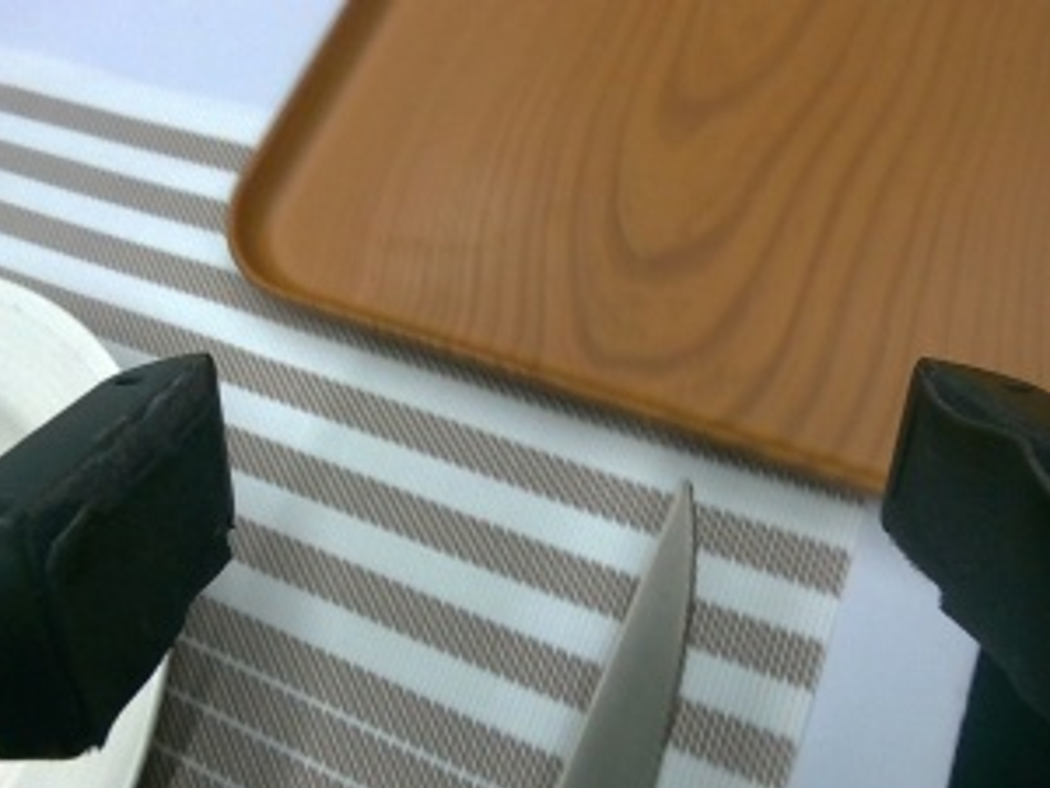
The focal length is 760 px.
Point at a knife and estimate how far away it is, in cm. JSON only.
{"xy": [628, 684], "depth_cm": 17.8}
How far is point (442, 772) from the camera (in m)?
0.179
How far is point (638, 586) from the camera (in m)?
0.185
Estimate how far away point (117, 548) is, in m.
0.073
